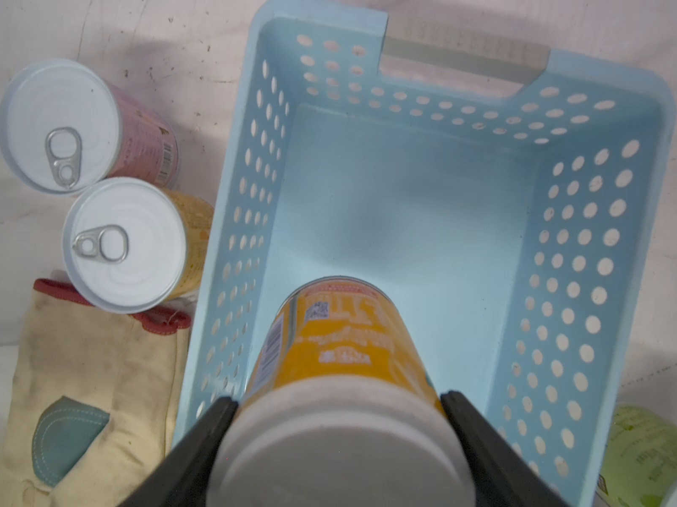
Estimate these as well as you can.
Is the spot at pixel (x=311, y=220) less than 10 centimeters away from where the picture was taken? No.
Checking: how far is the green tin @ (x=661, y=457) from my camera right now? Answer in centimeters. About 18.1 centimeters.
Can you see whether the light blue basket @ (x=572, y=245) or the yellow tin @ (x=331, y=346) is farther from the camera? Looks like the light blue basket.
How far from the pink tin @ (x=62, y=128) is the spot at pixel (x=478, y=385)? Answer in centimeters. I get 32.5 centimeters.
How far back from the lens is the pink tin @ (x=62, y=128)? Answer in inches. It's about 6.5 inches away.
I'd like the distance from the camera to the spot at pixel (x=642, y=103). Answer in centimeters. 14.0 centimeters from the camera.
